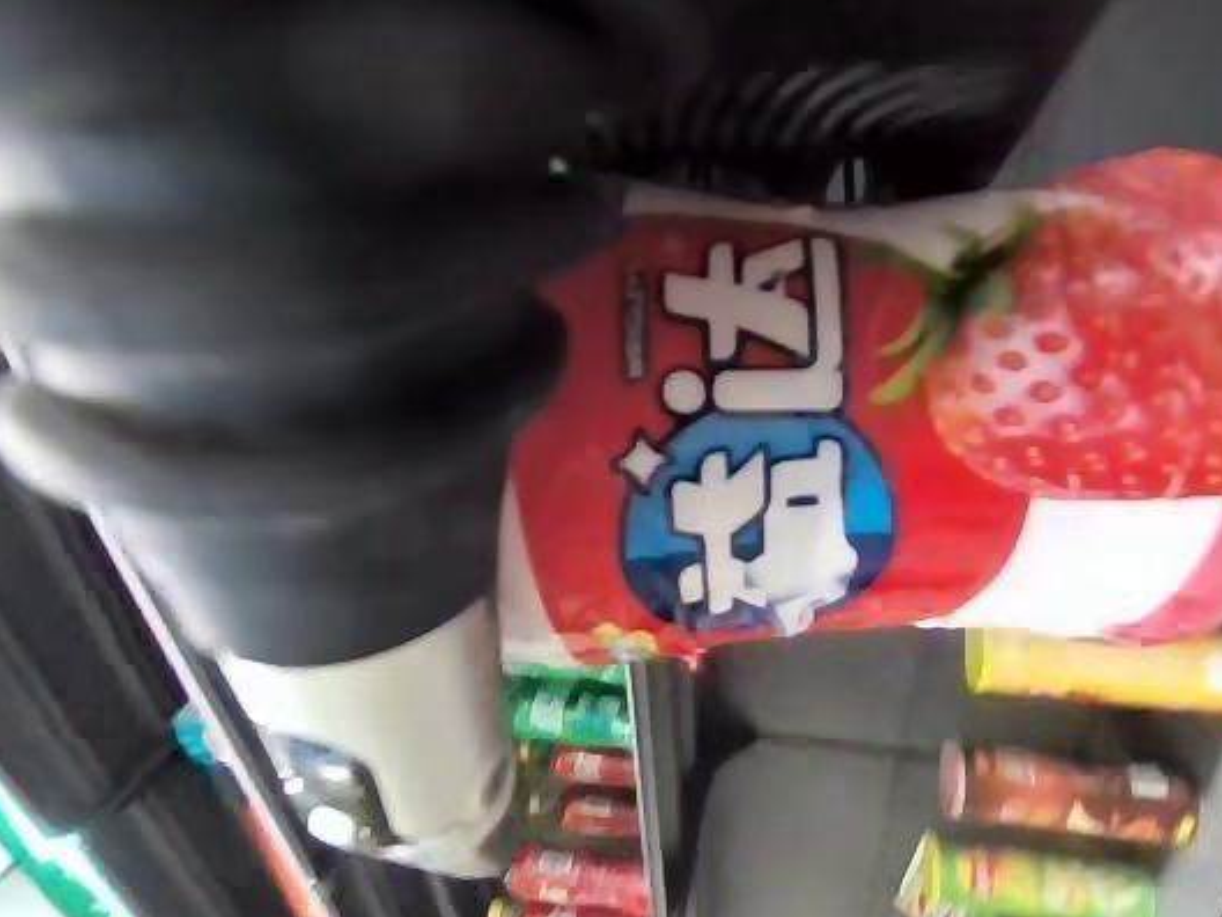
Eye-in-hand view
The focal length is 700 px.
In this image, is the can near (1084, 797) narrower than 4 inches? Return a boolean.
true
